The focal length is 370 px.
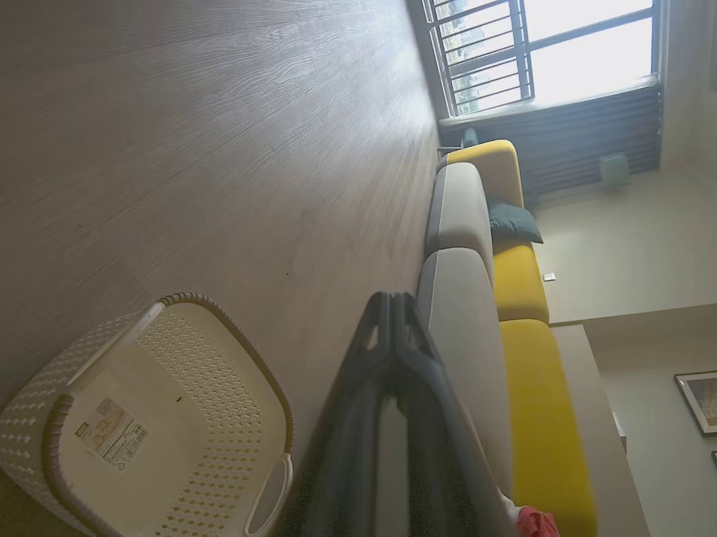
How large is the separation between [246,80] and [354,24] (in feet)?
3.491

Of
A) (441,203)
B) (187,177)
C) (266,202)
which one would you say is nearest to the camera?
(187,177)

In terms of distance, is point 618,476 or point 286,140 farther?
point 618,476

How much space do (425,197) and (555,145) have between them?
196.5cm

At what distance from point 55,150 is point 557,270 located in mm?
2971

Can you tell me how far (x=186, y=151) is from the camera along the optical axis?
0.663 metres

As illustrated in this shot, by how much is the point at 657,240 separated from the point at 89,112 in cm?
340.2

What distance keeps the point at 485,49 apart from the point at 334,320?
11.034 feet

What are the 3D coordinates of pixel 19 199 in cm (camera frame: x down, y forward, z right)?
(-7.7, 43.3, -37.7)

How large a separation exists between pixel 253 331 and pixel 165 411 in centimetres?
22.3

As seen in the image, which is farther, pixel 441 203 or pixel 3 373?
pixel 441 203

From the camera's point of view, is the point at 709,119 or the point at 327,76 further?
the point at 709,119

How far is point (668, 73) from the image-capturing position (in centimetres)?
276.9

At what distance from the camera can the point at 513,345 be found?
1956 millimetres

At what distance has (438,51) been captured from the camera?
3267 mm

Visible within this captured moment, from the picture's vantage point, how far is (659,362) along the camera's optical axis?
213.4 centimetres

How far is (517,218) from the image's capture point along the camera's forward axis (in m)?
2.721

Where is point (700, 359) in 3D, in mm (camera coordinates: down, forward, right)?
(589, 2039, 2163)

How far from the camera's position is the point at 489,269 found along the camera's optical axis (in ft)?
6.779

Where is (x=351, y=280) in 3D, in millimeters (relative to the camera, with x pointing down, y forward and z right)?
(39, 1173, -22)

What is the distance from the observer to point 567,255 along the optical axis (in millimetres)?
2807

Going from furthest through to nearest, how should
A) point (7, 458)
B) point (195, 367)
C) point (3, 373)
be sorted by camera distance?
point (195, 367), point (3, 373), point (7, 458)

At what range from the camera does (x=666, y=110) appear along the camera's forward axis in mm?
2926
